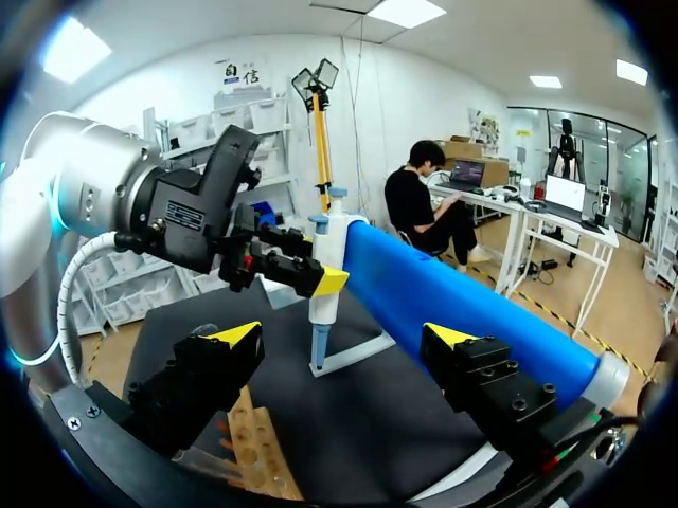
Pixel (441, 110) sits 2.74 metres from the camera.
The depth gap between pixel (173, 171) and the farther pixel (413, 76) is 2.24 metres.
Of pixel (336, 336) and pixel (215, 225), the one nearer the lens is pixel (215, 225).
Pixel (342, 125) lies at roughly 2.23 metres from the camera.
Pixel (342, 107) is at a depth of 2.15 metres.
